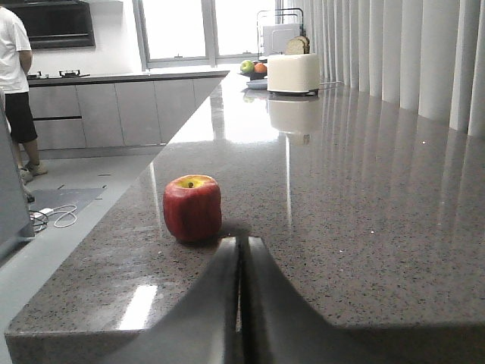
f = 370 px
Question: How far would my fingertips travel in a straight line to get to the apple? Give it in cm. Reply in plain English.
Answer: It's 28.8 cm.

